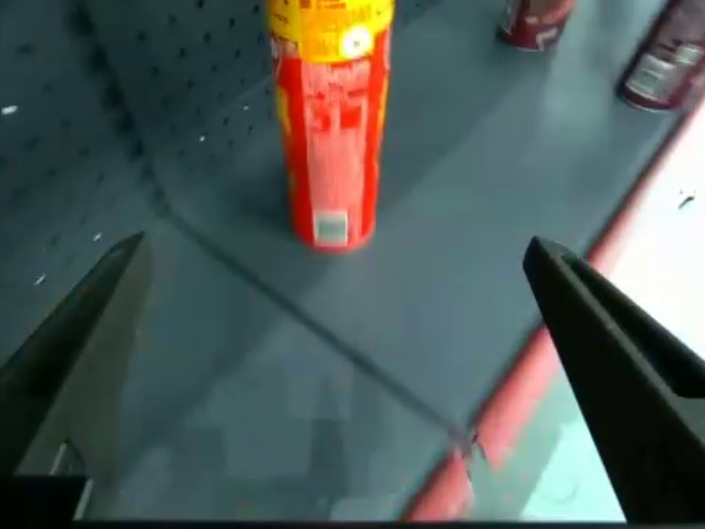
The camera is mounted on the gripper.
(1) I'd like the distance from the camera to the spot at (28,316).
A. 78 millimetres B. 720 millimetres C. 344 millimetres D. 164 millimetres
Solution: C
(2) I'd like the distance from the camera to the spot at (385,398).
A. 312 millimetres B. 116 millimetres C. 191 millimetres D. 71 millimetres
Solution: A
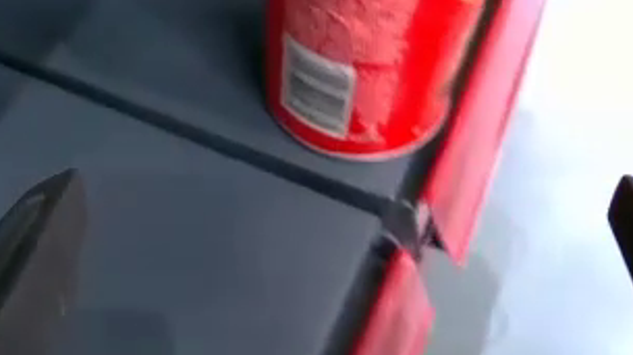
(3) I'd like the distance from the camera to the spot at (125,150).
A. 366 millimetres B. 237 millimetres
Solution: B
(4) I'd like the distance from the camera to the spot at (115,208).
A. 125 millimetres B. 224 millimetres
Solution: B
